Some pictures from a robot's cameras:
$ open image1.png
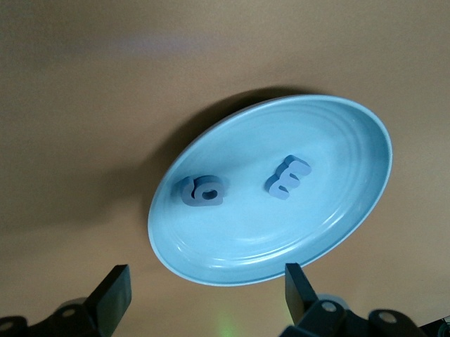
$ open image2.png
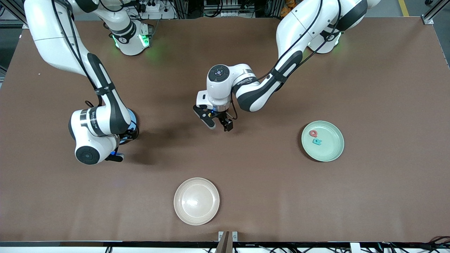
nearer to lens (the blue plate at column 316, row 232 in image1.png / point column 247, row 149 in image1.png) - Point column 247, row 149 in image1.png.
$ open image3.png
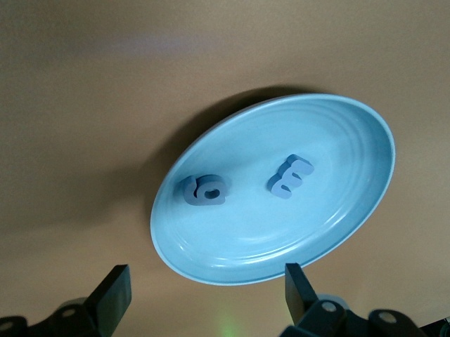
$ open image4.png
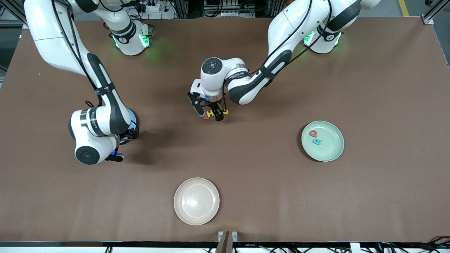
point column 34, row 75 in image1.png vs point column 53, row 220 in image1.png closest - Point column 34, row 75 in image1.png.
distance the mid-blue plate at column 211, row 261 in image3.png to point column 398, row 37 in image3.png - 222 mm.
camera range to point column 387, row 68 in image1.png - 188 mm.
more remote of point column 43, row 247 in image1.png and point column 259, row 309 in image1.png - Point column 259, row 309 in image1.png.
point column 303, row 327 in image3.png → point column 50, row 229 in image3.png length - 187 mm.
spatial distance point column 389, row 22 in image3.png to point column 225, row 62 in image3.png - 106 mm.
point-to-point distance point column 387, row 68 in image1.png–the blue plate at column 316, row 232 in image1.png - 155 mm.
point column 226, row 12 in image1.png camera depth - 141 mm.
